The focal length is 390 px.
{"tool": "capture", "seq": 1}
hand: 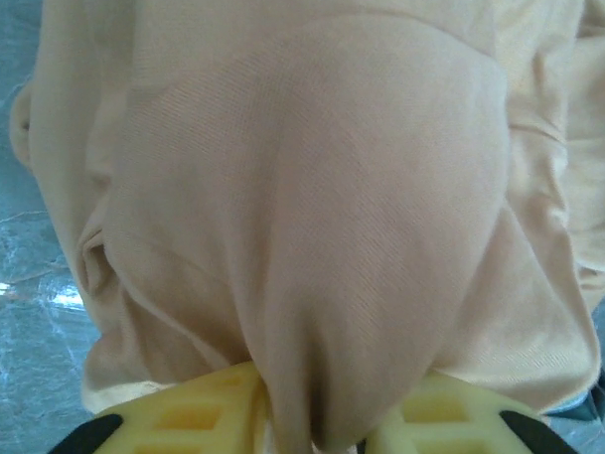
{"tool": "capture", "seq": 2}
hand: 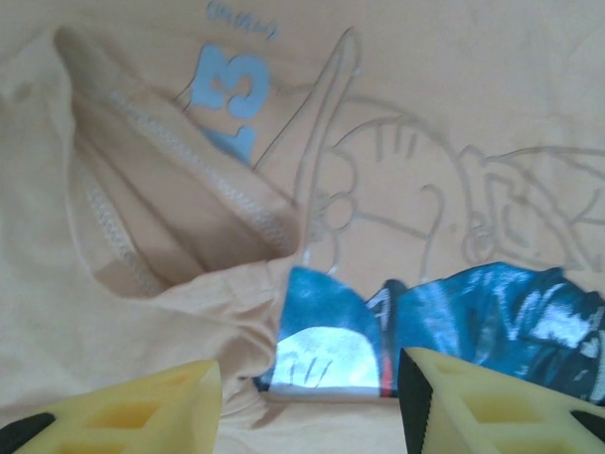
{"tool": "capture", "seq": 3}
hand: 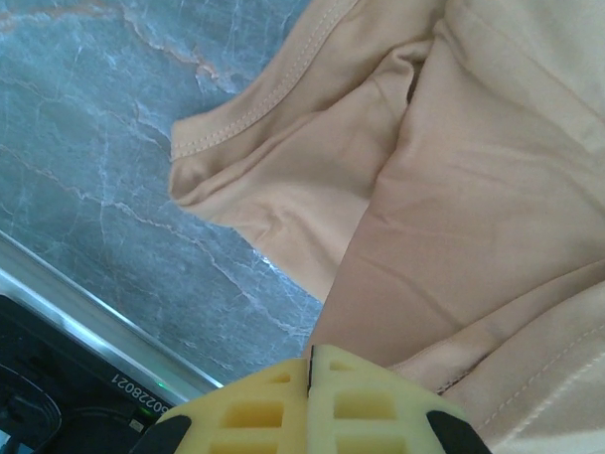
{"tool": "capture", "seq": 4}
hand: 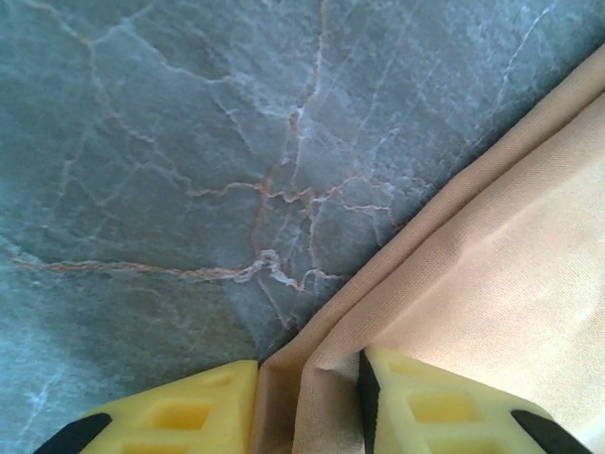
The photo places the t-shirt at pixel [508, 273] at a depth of 9.8 cm.
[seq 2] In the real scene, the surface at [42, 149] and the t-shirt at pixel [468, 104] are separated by 17.3 cm, point to point.
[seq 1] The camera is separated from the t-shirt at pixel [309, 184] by 7.0 cm.
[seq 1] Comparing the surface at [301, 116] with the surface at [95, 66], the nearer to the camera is the surface at [301, 116].
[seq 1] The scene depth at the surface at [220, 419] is 6.4 cm.
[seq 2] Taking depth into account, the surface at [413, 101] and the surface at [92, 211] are 13.8 cm apart.
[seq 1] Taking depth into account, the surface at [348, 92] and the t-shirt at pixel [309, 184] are 1.7 cm apart.
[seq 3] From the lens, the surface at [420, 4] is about 14.1 cm away.
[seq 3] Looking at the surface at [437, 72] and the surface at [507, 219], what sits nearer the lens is the surface at [437, 72].
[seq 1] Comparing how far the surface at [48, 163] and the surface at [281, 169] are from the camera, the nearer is the surface at [281, 169].
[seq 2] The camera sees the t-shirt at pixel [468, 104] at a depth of 17.0 cm.
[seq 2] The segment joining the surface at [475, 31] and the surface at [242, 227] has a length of 12.8 cm.
